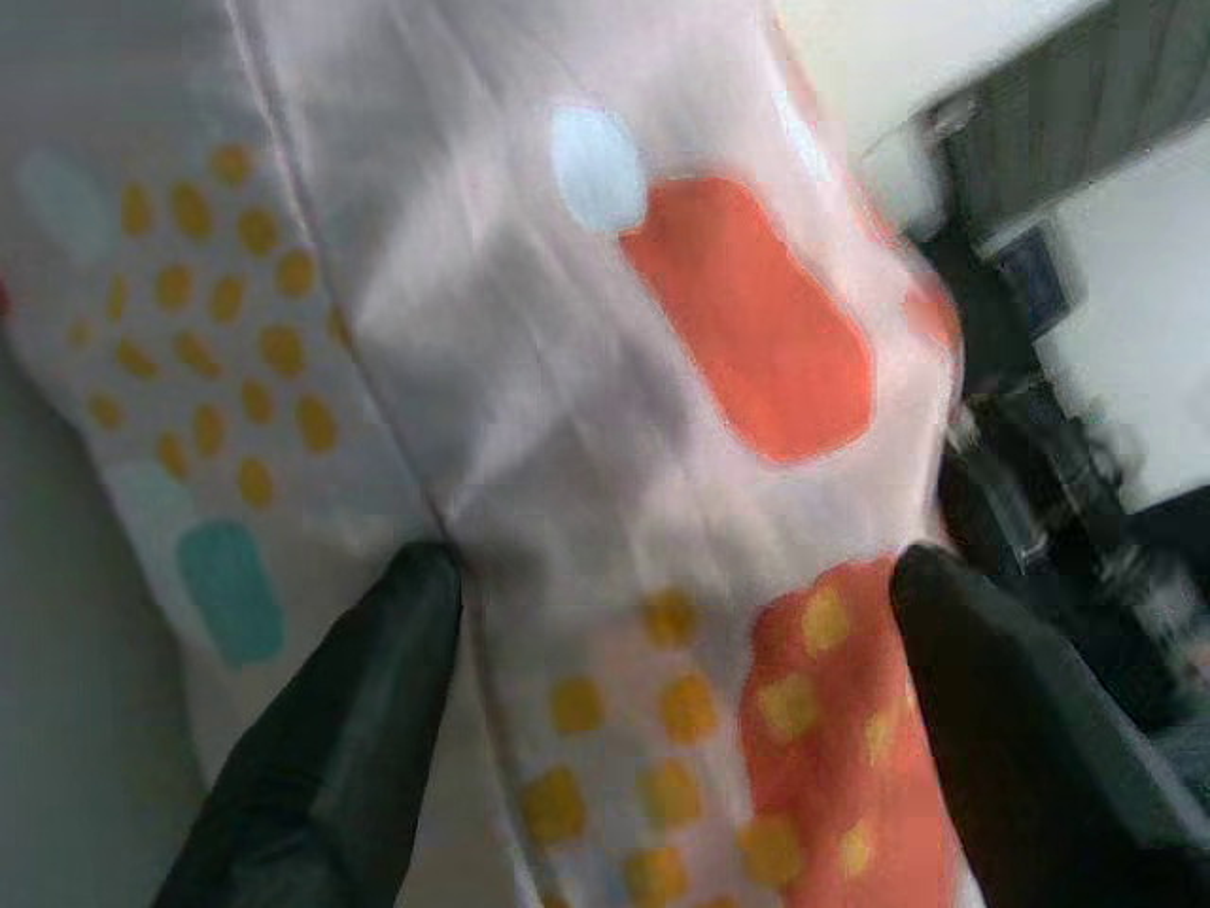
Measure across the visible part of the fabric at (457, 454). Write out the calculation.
Actual size ≈ 13.6 cm
Edge pixels: (93, 454), (938, 454)
Size in pixels = 938 - 93 = 845 px
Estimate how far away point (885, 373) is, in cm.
13.6
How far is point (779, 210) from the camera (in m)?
0.130
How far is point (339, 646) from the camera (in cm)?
8.1
